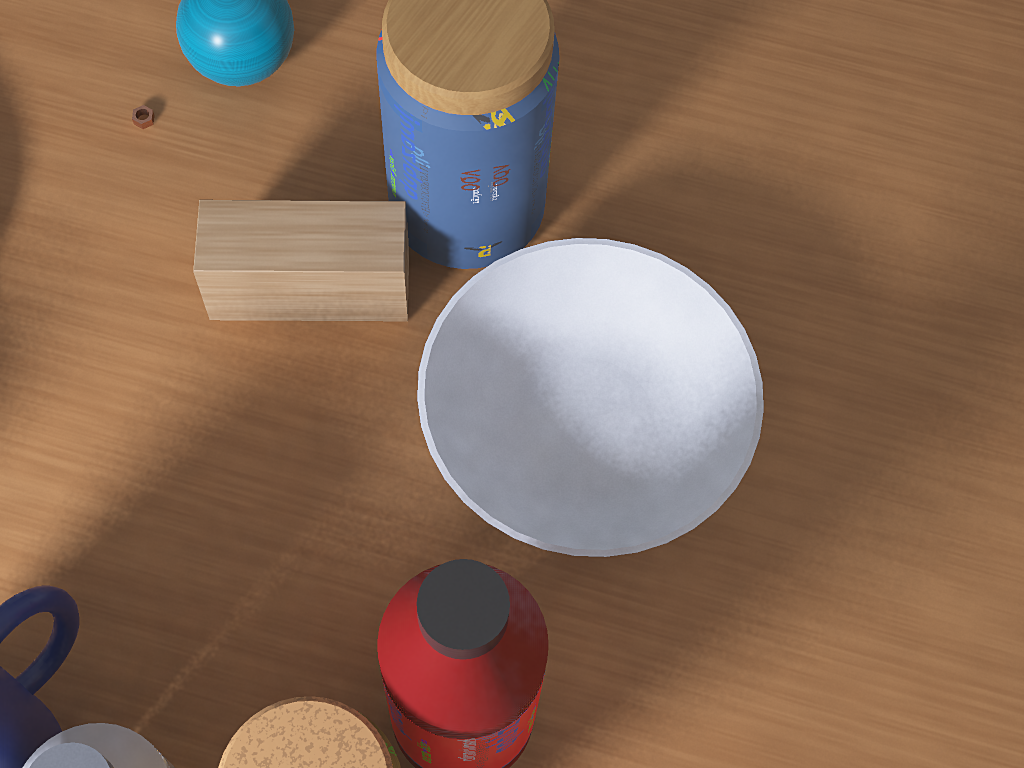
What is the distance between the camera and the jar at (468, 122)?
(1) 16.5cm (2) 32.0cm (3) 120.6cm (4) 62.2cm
4
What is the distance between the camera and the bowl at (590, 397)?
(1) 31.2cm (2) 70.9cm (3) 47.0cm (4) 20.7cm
2
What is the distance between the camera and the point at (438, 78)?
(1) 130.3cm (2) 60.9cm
2
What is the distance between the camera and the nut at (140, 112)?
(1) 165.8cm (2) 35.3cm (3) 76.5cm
3
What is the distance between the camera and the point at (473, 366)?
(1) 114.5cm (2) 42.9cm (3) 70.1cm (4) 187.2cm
3
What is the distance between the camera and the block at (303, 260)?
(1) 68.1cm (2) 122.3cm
1
